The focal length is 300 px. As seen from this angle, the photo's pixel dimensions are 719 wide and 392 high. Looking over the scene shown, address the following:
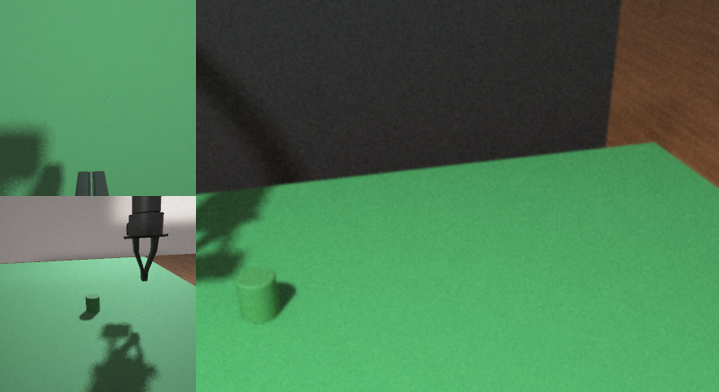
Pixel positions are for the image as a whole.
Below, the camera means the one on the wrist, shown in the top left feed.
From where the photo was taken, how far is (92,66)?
9.14 inches

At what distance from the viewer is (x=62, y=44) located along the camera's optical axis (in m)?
0.221

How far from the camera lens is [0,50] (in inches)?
8.70

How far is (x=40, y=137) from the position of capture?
0.863ft

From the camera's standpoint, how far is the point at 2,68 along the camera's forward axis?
22.8 cm

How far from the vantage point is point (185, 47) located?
0.229 meters

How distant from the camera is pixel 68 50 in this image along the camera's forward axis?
22.4 cm

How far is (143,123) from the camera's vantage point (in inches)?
10.34

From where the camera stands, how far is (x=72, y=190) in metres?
0.298

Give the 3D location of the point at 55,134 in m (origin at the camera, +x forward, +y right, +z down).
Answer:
(0.263, -0.037, 0.032)
